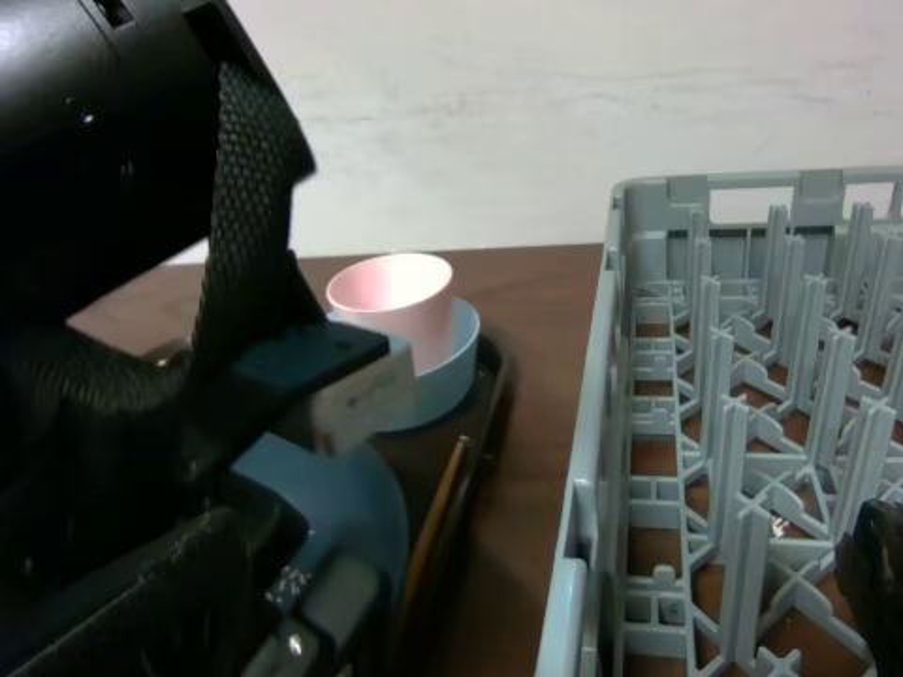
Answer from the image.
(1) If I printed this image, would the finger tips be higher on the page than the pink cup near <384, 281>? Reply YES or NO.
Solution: NO
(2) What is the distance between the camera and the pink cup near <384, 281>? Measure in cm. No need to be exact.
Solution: 39 cm
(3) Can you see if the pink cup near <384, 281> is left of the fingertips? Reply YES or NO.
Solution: YES
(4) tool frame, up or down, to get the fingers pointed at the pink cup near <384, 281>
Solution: down
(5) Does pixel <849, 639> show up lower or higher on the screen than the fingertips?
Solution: lower
